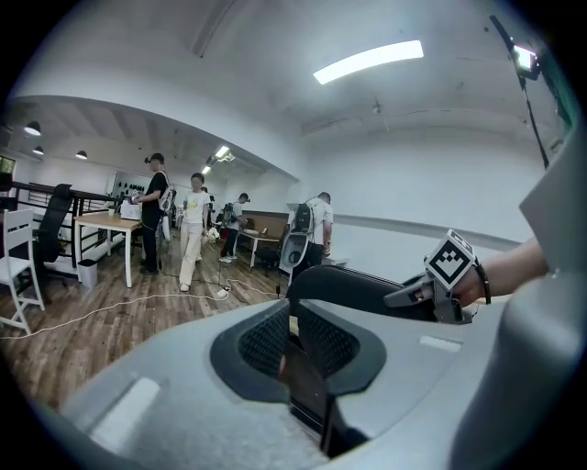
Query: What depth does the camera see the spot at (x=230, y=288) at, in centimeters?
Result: 197.1 cm
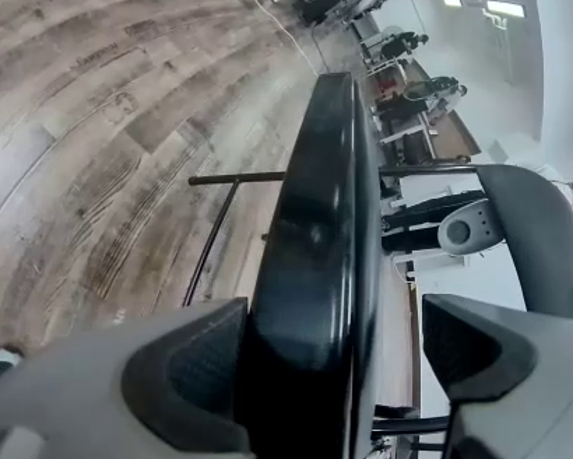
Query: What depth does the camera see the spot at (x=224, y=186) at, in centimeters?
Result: 72.0 cm
